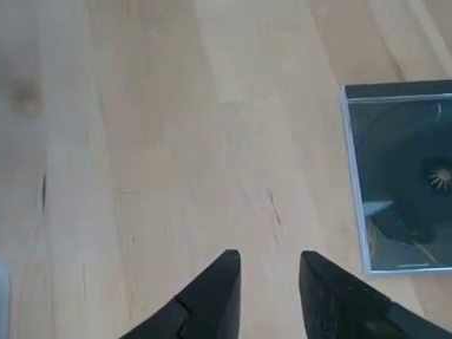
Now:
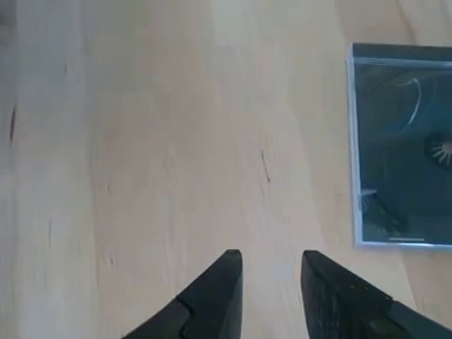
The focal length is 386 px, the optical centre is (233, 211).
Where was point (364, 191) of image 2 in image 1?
[367, 223]
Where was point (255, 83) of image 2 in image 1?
[258, 131]
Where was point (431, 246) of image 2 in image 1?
[437, 270]
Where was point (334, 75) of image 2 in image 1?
[331, 116]
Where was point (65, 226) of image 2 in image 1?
[97, 277]
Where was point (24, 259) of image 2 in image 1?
[62, 311]
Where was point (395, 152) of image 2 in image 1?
[394, 184]
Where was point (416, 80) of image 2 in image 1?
[406, 114]
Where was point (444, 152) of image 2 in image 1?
[441, 179]
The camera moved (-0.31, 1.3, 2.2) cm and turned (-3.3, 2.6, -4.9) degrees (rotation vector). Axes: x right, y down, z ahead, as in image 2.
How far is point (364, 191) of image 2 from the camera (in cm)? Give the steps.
Match in image 1: (367, 223)
Lens distortion: small
Corrected for the turn = (367, 223) rotated by (3.3, -2.6, 4.9) degrees = (347, 211)
Disparity in y = 211 - 191 = 20 px
Pixels from centre = 211 - 211 = 0 px
Depth = (focal length * move down - pixels from centre * move ahead) / disparity = (386 * 1.3 - 0 * 2.2) / 20 = (501.8 - 0) / 20 = 501.8 / 20 = 25.1 cm
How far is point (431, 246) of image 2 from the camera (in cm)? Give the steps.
Match in image 1: (437, 270)
Lens distortion: small
Corrected for the turn = (437, 270) rotated by (3.3, -2.6, 4.9) degrees = (409, 262)
Disparity in x = 409 - 431 = -22 px
Pixels from centre = 409 - 233 = 176 px
Depth = (focal length * move right - pixels from centre * move ahead) / disparity = (386 * (-0.31) - 176 * 2.2) / (-22) = (-119.66 - 387.2) / (-22) = -506.86 / (-22) = 23.0 cm
